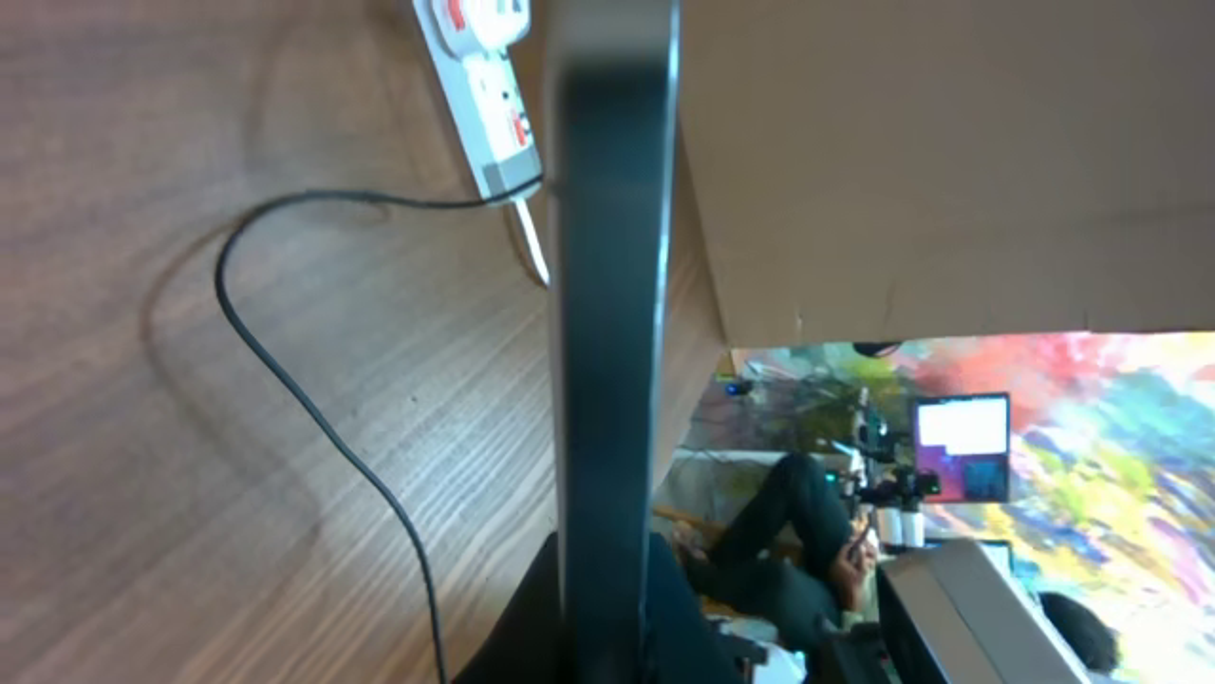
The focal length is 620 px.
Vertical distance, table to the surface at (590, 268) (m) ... 0.272
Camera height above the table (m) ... 0.296
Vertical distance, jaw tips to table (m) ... 0.249
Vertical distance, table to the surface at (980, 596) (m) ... 0.302
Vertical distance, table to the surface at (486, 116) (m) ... 0.024
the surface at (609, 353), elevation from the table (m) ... 0.271
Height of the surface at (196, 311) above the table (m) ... 0.000
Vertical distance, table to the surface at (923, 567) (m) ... 0.291
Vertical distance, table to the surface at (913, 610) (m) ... 0.289
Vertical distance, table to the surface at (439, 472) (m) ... 0.000
